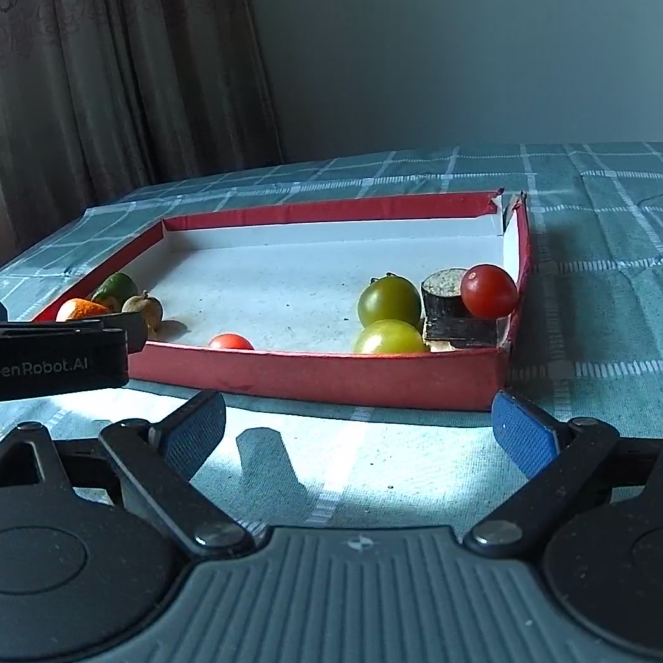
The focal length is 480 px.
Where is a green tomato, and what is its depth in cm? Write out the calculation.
Location: (387, 335)
Edges: (358, 336), (421, 336)
Size in pixels = 421 − 358 = 63 px
Actual size ≈ 2.9 cm
Depth = focal length × actual size ÷ size in pixels = 480 × 2.9 ÷ 63 = 22.1 cm
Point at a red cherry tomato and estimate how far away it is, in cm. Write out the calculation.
Location: (489, 292)
Edges: (479, 264), (497, 318)
Size in pixels = √((497 − 479)² + (318 − 264)²) = 57 px
Actual size ≈ 2.6 cm
Depth = focal length × actual size ÷ size in pixels = 480 × 2.6 ÷ 57 = 21.9 cm
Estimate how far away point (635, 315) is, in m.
0.232
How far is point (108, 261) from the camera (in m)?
0.359
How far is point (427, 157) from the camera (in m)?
0.598
